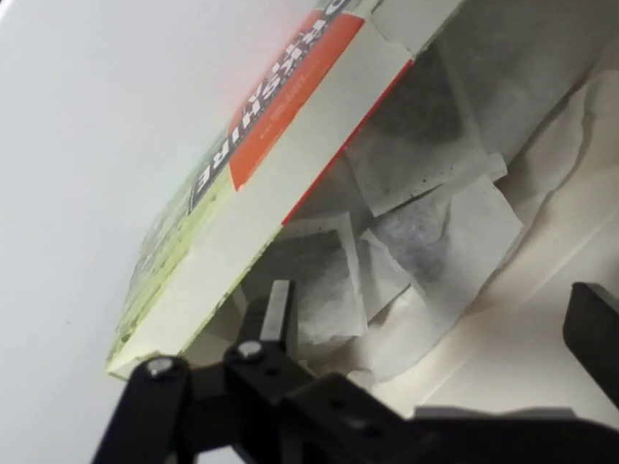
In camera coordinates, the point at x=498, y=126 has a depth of 10 in.
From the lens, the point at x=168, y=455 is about 3 in away.
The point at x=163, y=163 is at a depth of 12 in.
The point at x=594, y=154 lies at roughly 9 in from the camera.
